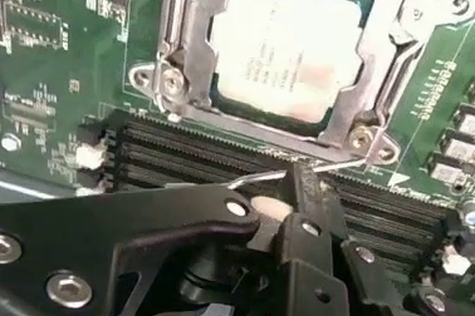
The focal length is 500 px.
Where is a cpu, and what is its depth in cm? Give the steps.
Pixel: (282, 42)
Edge pixels: (215, 25), (355, 72)
Apparent size = √((355 − 215)² + (72 − 25)²) = 148 px
Physical size ≈ 4.8 cm
Depth = focal length × physical size / apparent size = 500 × 4.8 / 148 = 16.2 cm
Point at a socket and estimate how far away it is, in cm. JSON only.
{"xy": [186, 29], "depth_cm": 16.3}
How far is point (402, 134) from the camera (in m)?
0.184
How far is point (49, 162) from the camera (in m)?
0.215
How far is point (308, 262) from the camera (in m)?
0.105
